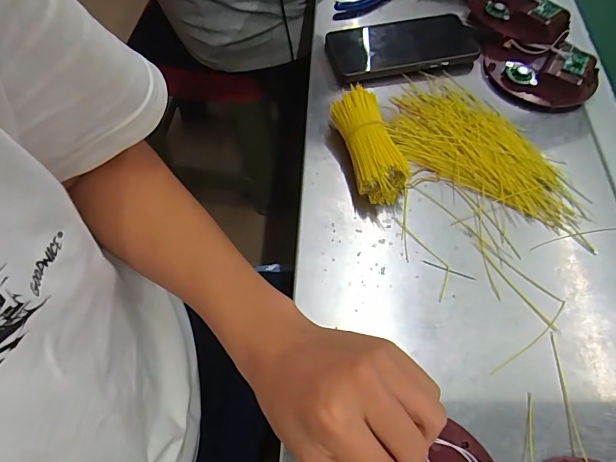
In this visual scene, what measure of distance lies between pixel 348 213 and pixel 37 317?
25.0 centimetres

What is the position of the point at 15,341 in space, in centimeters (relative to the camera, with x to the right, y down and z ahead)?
(-13.0, 4.9, 18.2)

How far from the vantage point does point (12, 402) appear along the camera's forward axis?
186mm

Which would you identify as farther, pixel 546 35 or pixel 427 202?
pixel 546 35

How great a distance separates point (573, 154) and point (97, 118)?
1.505ft

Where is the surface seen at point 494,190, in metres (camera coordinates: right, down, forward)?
(0.172, -0.038, 0.379)

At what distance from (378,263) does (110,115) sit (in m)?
0.230

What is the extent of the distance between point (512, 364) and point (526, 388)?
1.9cm

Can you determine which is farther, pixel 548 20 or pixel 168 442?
pixel 548 20

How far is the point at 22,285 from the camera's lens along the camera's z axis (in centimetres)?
18.7

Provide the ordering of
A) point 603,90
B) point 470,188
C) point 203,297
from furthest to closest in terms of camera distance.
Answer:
1. point 603,90
2. point 470,188
3. point 203,297

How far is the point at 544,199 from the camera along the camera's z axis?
0.377m

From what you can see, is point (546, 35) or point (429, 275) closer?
point (429, 275)

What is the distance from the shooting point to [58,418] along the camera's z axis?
213mm

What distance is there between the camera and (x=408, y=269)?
13.62 inches

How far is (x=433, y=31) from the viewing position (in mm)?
485

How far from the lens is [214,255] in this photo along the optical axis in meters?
0.310

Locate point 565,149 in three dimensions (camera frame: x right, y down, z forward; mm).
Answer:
(279, -88, 443)

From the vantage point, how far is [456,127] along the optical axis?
39.5 cm

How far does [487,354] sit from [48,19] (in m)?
0.349

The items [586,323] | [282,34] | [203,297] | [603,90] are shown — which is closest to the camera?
[203,297]

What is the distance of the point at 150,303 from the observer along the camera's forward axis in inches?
14.88

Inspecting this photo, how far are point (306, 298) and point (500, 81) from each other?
323 mm
